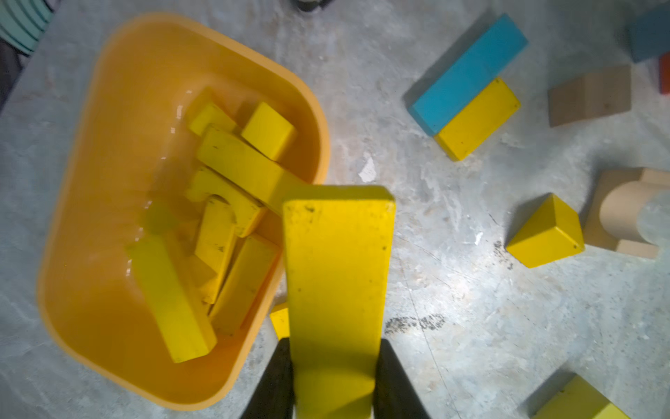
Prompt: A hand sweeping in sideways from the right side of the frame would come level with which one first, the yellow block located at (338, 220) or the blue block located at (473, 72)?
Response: The blue block.

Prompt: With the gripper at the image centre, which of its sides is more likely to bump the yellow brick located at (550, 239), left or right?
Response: Right.

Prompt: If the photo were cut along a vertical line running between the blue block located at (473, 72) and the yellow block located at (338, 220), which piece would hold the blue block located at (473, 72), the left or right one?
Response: Right.

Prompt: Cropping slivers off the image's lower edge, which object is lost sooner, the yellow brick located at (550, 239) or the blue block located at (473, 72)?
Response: The yellow brick.

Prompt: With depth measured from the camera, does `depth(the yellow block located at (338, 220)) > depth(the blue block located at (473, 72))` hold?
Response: No.

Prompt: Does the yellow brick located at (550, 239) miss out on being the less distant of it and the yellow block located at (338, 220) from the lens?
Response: Yes.

